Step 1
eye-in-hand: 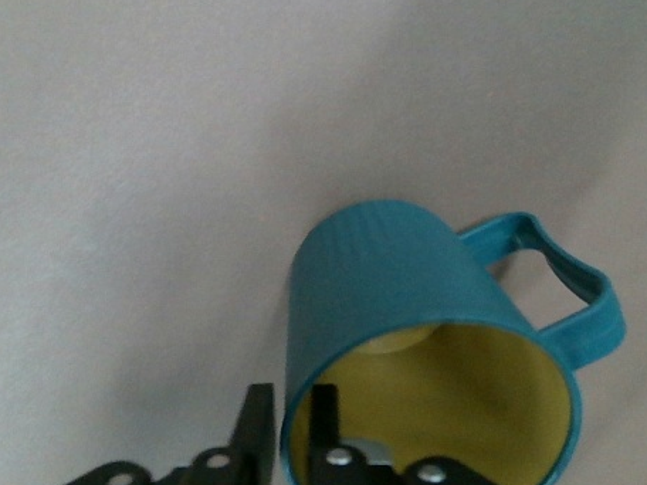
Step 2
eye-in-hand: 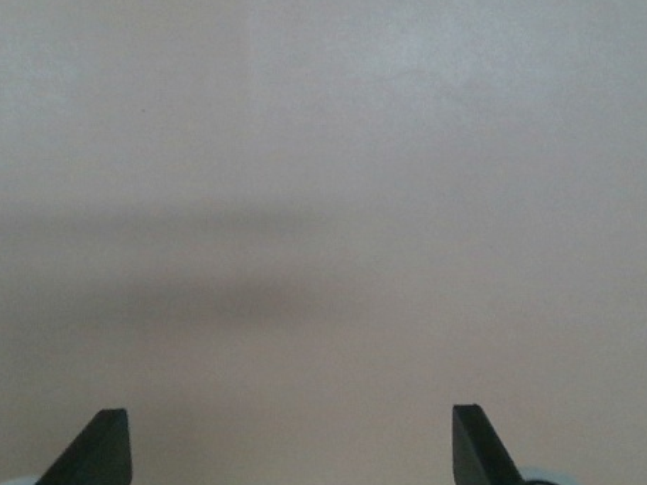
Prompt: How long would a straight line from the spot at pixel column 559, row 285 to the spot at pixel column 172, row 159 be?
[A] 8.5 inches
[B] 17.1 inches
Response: [B]

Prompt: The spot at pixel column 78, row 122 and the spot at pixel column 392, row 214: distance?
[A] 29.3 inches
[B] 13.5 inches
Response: [B]

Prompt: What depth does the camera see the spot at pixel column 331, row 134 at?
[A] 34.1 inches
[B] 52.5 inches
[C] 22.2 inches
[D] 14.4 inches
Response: [C]

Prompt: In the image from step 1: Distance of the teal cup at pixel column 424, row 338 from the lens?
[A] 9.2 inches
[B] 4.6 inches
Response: [A]

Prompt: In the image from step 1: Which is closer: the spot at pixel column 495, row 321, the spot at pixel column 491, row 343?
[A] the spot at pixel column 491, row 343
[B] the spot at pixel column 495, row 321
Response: [B]

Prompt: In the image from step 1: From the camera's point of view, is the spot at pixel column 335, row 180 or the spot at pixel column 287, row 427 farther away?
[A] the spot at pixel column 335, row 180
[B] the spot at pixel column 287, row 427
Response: [A]

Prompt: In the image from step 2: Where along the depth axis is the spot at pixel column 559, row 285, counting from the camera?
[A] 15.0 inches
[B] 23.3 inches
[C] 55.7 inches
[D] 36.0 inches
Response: [B]

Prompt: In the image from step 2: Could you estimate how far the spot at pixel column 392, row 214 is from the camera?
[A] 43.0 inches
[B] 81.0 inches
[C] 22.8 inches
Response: [C]

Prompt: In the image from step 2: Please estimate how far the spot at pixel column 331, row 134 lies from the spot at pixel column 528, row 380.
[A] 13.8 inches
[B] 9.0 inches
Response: [A]

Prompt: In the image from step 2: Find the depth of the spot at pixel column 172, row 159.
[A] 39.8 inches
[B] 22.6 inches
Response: [B]

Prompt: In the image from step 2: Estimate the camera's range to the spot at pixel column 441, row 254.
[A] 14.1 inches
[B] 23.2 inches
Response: [B]

